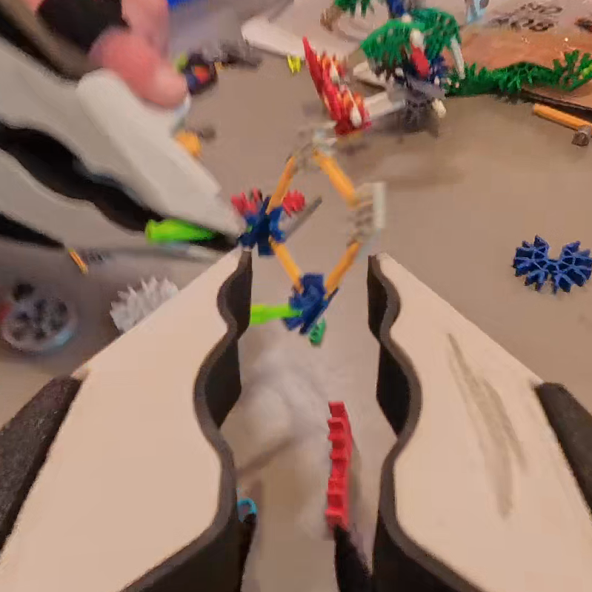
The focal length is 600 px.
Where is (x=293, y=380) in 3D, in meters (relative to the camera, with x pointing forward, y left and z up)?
(0.279, 0.001, -0.041)

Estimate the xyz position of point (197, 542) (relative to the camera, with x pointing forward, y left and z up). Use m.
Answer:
(0.068, 0.011, -0.029)

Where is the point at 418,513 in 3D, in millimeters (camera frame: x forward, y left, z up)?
(72, -15, -27)

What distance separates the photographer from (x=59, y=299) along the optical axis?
33.4 centimetres

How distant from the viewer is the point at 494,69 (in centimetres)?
41.8

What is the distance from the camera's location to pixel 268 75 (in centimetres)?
49.0

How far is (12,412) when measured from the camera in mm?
295

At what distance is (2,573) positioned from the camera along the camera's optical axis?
66 millimetres

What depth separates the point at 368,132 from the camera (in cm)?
41.3

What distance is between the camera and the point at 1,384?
309mm

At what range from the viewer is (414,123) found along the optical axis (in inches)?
16.17

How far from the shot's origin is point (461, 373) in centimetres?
9.5
